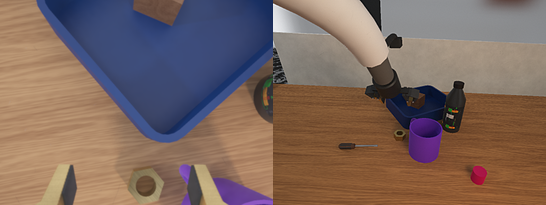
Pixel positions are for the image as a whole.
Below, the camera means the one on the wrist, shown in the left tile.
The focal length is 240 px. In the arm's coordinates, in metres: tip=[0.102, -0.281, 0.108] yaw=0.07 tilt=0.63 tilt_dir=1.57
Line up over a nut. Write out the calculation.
Nut: at (149, 194)
Where the gripper would land if lowered straight down: (127, 157)
Offset right in the image ≈ 0.023 m
Offset up in the image ≈ -0.036 m
Image right, in the arm's axes = (cos(yaw), sin(yaw)) = (cos(0.07), sin(0.07)) = (0.998, 0.070)
Image up, in the arm's axes = (-sin(yaw), cos(yaw)) = (-0.070, 0.998)
Move = offset right * image right + offset up * image up = 0.023 * (0.998, 0.070) + (-0.036) * (-0.070, 0.998) = (0.025, -0.034) m
Goal = tip + move = (0.102, -0.281) + (0.025, -0.034) = (0.127, -0.315) m
Distance to move = sqrt(0.025^2 + (-0.034)^2) = 0.042 m
Lined up already (within 0.02 m)? 0.042 >= 0.02, so no
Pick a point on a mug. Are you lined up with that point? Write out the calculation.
Mug: at (238, 202)
Where the gripper would land if lowered straight down: (127, 157)
Offset right in the image ≈ 0.081 m
Offset up in the image ≈ -0.026 m
Image right, in the arm's axes = (cos(yaw), sin(yaw)) = (cos(0.07), sin(0.07)) = (0.998, 0.070)
Image up, in the arm's axes = (-sin(yaw), cos(yaw)) = (-0.070, 0.998)
Move = offset right * image right + offset up * image up = 0.081 * (0.998, 0.070) + (-0.026) * (-0.070, 0.998) = (0.083, -0.020) m
Goal = tip + move = (0.102, -0.281) + (0.083, -0.020) = (0.185, -0.301) m
Distance to move = sqrt(0.083^2 + (-0.020)^2) = 0.085 m
Lined up (within 0.02 m)? 0.085 >= 0.02, so no
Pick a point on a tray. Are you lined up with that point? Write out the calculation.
Tray: at (168, 55)
Where the gripper would land if lowered straight down: (127, 157)
Offset right in the image ≈ 0.045 m
Offset up in the image ≈ 0.110 m
Image right, in the arm's axes = (cos(yaw), sin(yaw)) = (cos(0.07), sin(0.07)) = (0.998, 0.070)
Image up, in the arm's axes = (-sin(yaw), cos(yaw)) = (-0.070, 0.998)
Move = offset right * image right + offset up * image up = 0.045 * (0.998, 0.070) + 0.110 * (-0.070, 0.998) = (0.037, 0.113) m
Goal = tip + move = (0.102, -0.281) + (0.037, 0.113) = (0.139, -0.168) m
Distance to move = sqrt(0.037^2 + 0.113^2) = 0.119 m
Lined up (within 0.02 m)? 0.119 >= 0.02, so no
